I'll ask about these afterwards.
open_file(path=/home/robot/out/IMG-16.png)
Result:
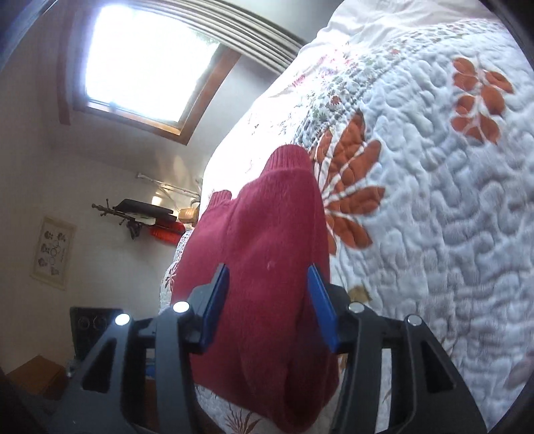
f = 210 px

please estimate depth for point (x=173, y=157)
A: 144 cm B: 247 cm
B
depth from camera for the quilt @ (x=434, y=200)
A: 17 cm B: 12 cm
B
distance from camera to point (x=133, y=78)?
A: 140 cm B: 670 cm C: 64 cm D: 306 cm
A
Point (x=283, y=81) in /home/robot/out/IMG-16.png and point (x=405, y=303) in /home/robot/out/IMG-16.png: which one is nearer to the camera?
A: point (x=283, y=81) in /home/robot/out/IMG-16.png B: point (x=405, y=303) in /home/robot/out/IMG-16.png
B
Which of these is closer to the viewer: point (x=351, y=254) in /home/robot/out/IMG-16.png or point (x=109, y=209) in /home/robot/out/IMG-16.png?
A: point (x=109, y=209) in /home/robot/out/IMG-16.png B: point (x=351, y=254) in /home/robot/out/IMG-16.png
B
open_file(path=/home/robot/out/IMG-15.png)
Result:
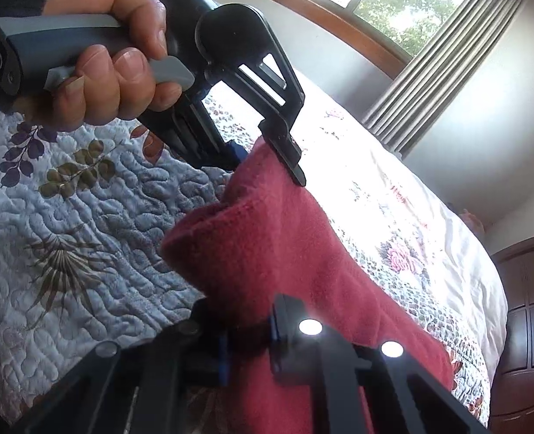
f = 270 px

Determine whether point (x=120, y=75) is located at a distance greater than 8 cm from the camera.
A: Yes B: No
A
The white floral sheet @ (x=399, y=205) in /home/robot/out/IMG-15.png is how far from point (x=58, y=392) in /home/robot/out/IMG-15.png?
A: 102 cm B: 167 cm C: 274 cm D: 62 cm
A
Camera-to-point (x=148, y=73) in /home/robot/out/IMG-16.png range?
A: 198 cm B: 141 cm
B
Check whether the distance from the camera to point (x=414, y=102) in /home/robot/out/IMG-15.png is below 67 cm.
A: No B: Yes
A
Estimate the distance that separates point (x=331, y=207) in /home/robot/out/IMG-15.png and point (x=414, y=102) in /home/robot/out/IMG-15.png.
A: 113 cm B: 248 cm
A
